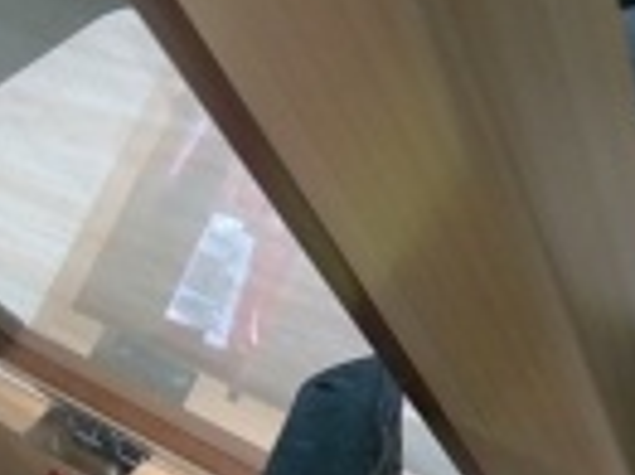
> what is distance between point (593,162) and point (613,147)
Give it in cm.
0.2cm
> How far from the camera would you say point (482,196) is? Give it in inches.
2.6in
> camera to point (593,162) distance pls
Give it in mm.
66mm
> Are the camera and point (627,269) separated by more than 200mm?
Nope
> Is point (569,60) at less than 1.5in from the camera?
Nope
